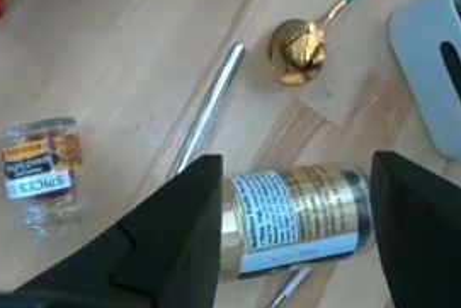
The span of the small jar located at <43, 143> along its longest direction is 5.9 centimetres.
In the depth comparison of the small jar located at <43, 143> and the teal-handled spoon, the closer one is the small jar.
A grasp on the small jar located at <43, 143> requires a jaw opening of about 3.7 centimetres.
